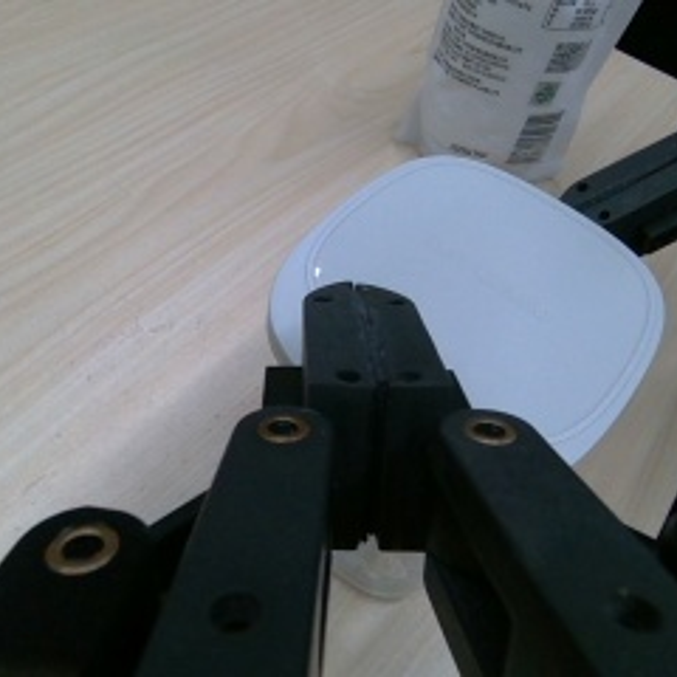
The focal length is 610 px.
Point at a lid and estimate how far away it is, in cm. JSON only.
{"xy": [534, 294], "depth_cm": 12.3}
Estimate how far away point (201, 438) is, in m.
0.227
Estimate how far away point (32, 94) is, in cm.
33.2
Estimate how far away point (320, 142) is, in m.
0.343
